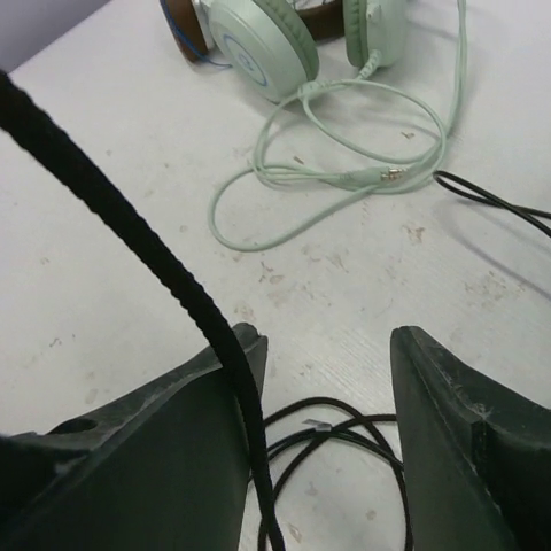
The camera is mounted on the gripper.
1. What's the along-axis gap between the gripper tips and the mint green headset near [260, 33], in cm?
About 30.1 cm.
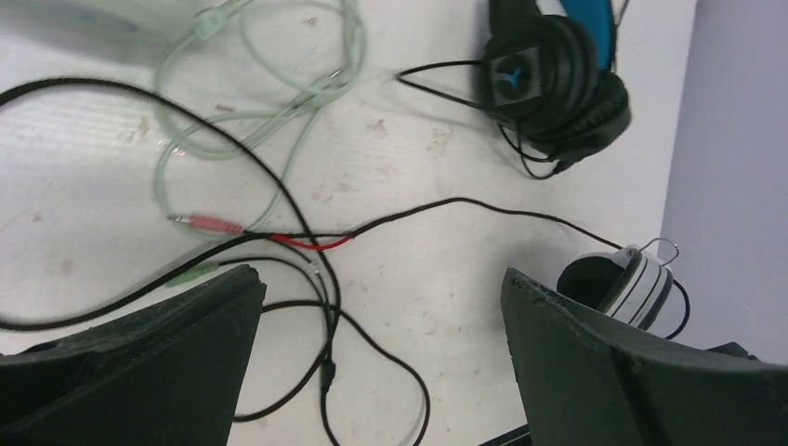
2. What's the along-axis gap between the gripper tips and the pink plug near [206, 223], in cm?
About 9.2 cm.
